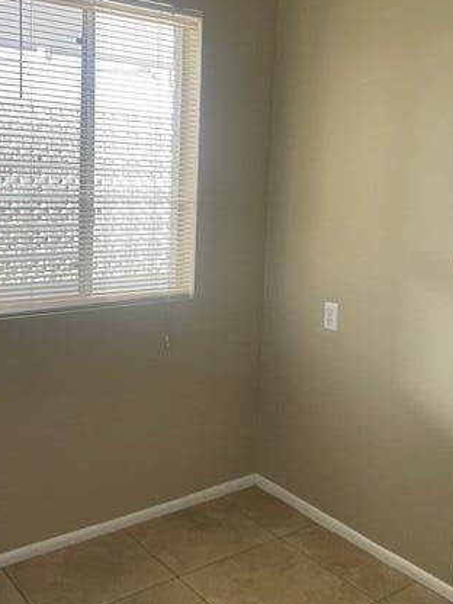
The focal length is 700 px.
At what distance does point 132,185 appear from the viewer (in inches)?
111

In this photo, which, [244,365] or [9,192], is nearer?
[9,192]

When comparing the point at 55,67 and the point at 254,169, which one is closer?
the point at 55,67

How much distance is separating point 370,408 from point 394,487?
1.03 feet

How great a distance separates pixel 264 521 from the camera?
3.18 metres

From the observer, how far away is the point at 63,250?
8.80ft

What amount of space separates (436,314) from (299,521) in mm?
1197

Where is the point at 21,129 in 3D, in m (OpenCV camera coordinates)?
(-0.74, -0.62, 2.49)

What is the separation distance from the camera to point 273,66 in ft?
10.2

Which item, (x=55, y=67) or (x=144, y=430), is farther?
(x=144, y=430)

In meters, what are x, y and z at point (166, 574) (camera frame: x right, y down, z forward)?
(-0.23, 1.04, 2.76)

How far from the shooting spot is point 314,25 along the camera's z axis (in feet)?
9.61

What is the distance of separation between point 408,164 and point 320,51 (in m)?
0.68

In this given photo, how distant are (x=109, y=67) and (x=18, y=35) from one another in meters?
0.37

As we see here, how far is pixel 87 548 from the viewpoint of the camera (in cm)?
291

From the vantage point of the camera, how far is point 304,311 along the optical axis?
10.3 ft

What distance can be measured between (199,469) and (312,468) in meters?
0.52

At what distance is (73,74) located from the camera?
2.58m

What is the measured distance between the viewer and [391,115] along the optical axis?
2673 millimetres

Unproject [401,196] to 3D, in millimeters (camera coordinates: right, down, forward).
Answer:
(667, -403, 2671)

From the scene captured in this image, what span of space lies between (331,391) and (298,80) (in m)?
1.36
